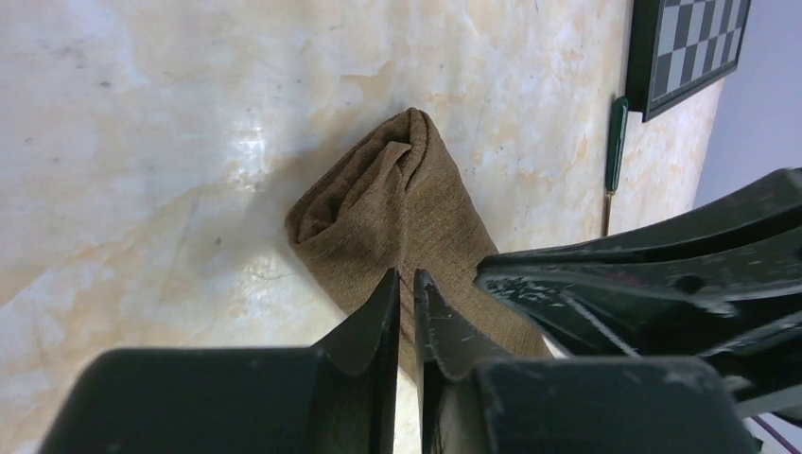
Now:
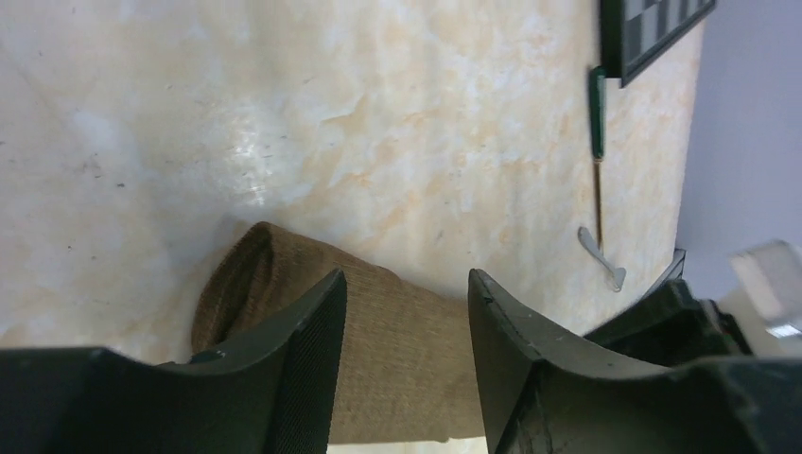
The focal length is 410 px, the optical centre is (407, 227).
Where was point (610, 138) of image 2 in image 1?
[624, 174]
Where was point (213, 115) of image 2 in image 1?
[226, 35]
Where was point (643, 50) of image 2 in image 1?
[668, 90]
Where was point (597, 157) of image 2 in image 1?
[609, 190]
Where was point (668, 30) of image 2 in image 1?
[692, 78]
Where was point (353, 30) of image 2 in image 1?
out of view
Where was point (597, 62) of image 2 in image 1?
[621, 93]
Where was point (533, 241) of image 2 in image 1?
hidden
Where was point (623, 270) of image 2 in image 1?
hidden
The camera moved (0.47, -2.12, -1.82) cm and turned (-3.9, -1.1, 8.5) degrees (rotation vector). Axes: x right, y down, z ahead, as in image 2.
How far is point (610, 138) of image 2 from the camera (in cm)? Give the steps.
Same point in image 1: (624, 174)
Lens distortion: small
With the camera's turn undone = (624, 174) rotated by (3.9, 1.1, -8.5) degrees = (625, 112)
Disparity in y = 112 - 138 = -26 px
Pixels from centre = 112 - 227 = -115 px
Depth = (focal length * move down - pixels from centre * move ahead) / disparity = (410 * (-2.12) - (-115) * (-1.82)) / (-26) = (-869.2 - 209.3) / (-26) = -1078.5 / (-26) = 41.5 cm
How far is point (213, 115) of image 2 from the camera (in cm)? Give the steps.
Same point in image 1: (226, 35)
Lens distortion: small
With the camera's turn undone = (226, 35) rotated by (3.9, 1.1, -8.5) degrees = (201, 31)
Disparity in y = 31 - 115 = -84 px
Pixels from centre = 31 - 227 = -196 px
Depth = (focal length * move down - pixels from centre * move ahead) / disparity = (410 * (-2.12) - (-196) * (-1.82)) / (-84) = (-869.2 - 356.72) / (-84) = -1225.92 / (-84) = 14.6 cm
